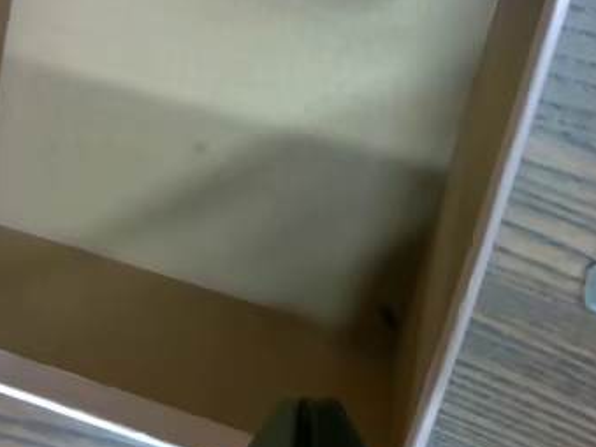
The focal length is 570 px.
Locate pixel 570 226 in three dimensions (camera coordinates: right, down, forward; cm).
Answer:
(9.7, 0.1, 20.1)

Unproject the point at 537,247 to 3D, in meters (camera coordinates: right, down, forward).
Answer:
(0.086, 0.009, 0.204)

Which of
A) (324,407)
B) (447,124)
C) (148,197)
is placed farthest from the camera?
(148,197)

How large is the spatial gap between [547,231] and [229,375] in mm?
122

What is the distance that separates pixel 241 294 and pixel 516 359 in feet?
0.348

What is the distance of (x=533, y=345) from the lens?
0.209m

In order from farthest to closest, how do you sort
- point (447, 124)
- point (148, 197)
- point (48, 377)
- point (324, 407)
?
1. point (148, 197)
2. point (447, 124)
3. point (48, 377)
4. point (324, 407)

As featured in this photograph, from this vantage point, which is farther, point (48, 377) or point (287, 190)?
point (287, 190)

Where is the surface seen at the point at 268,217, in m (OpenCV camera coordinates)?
(-0.011, -0.002, 0.219)

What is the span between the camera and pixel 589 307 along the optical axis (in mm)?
198

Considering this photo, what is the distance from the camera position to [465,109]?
0.201m

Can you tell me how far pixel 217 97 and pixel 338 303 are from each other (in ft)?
0.298

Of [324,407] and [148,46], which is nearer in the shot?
[324,407]

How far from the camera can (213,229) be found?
0.731ft

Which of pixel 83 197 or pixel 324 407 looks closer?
pixel 324 407

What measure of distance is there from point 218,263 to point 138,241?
0.034 meters

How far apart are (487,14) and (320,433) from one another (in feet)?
0.552

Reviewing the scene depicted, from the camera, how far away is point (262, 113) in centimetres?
21.4

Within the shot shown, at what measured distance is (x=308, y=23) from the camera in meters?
0.207

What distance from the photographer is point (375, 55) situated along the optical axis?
0.205 m

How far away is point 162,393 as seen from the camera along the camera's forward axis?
0.151m

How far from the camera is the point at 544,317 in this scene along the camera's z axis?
0.207 meters

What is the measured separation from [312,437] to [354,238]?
0.138 meters
